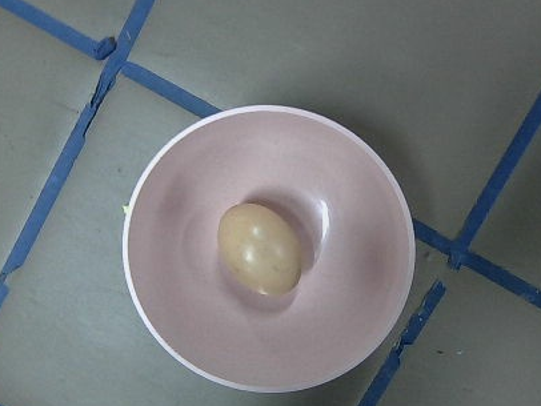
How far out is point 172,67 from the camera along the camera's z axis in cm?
38.2

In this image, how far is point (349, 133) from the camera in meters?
0.304

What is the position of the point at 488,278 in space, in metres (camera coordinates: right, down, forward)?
(0.136, 0.048, 0.376)

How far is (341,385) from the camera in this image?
1.297ft

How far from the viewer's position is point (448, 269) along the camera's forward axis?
0.379 m

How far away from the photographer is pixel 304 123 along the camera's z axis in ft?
1.039

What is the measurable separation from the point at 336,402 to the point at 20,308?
0.694ft

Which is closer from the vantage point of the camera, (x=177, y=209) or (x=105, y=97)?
(x=177, y=209)

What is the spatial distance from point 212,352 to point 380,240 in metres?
0.111

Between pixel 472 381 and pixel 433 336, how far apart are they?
3.9 centimetres

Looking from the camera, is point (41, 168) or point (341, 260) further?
point (41, 168)

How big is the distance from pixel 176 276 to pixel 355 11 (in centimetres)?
18.8

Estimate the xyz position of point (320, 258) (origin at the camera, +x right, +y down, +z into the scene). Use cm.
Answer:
(3.0, 3.4, 37.5)

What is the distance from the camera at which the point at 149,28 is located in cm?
38.0

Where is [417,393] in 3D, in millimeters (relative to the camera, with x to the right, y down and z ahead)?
(95, 123, 390)

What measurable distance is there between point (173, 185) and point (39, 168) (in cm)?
10.3

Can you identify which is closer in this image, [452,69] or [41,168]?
[452,69]

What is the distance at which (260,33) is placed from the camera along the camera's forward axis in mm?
374

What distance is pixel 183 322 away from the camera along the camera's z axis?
1.138ft

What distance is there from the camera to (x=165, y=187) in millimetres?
340

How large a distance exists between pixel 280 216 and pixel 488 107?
0.142m
